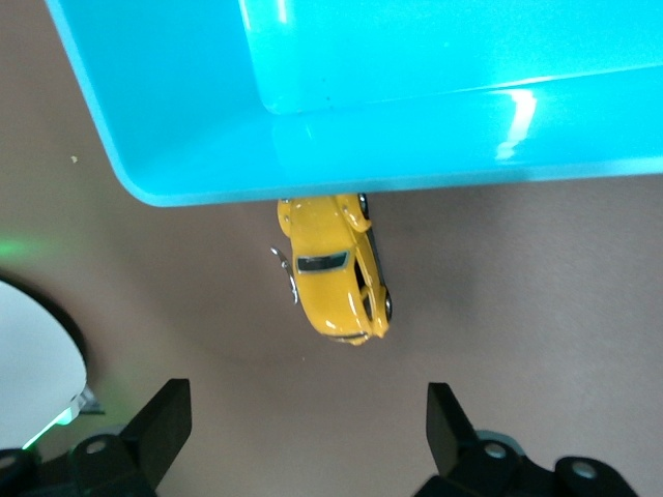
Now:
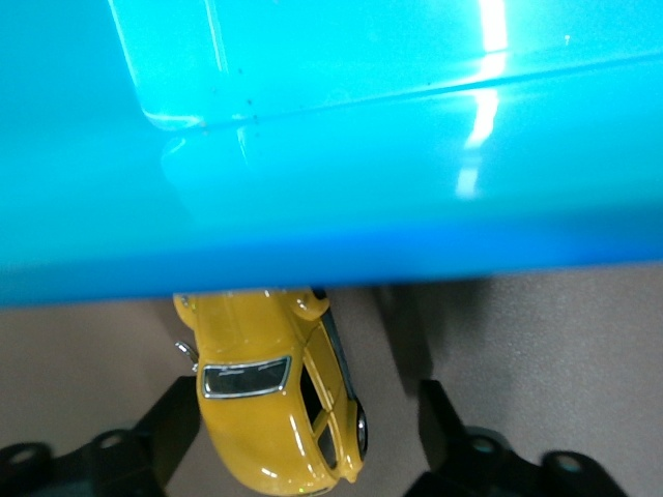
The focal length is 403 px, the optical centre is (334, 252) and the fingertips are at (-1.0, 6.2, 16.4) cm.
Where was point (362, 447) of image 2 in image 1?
[388, 316]
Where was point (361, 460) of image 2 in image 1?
[387, 323]
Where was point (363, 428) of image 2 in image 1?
[389, 305]
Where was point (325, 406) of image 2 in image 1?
[367, 283]
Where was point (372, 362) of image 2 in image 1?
[396, 263]
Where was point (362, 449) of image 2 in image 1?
[388, 317]
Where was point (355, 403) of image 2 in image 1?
[385, 288]
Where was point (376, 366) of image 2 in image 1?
[399, 265]
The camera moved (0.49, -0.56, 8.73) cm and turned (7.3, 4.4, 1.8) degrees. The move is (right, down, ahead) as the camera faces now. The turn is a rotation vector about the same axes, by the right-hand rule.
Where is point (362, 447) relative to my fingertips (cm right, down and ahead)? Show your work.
Same point in image 1: (388, 316)
Lens distortion: small
With the camera's turn undone = (388, 316) rotated by (-7.3, -4.4, -1.8) degrees = (361, 368)
Shift in y = 368 − 447 = -79 px
Pixels from centre = 368 − 252 = 116 px
Depth = (focal length × move down − pixels from centre × move ahead) / shift = (403 × (-0.56) − 116 × 8.73) / (-79) = (-225.68 − 1012.68) / (-79) = -1238.36 / (-79) = 15.7 cm
Right of the camera = (x − centre x) × depth / focal length = (362 − 334) × 15.7 / 403 = 1.1 cm
Down from the camera = (y − centre y) × depth / focal length = (447 − 252) × 15.7 / 403 = 7.6 cm
Offset = (right, down, depth) − fingertips = (1.1, 7.6, 15.7) − (-1.0, 6.2, 16.4) = (2.1, 1.4, -0.7) cm
Is that point where the fingertips would close? maybe
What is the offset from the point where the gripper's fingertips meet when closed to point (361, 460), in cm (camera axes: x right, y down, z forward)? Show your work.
Same point in image 1: (387, 323)
Lens distortion: small
With the camera's turn undone = (387, 323) rotated by (-7.3, -4.4, -1.8) degrees = (360, 375)
Shift in y = 375 − 460 = -85 px
Pixels from centre = 375 − 252 = 123 px
Depth = (focal length × move down − pixels from centre × move ahead) / shift = (403 × (-0.56) − 123 × 8.73) / (-85) = (-225.68 − 1073.79) / (-85) = -1299.47 / (-85) = 15.3 cm
Right of the camera = (x − centre x) × depth / focal length = (361 − 334) × 15.3 / 403 = 1.0 cm
Down from the camera = (y − centre y) × depth / focal length = (460 − 252) × 15.3 / 403 = 7.9 cm
Offset = (right, down, depth) − fingertips = (1.0, 7.9, 15.3) − (-1.0, 6.2, 16.4) = (2.0, 1.7, -1.1) cm
Is that point where the fingertips would close? maybe
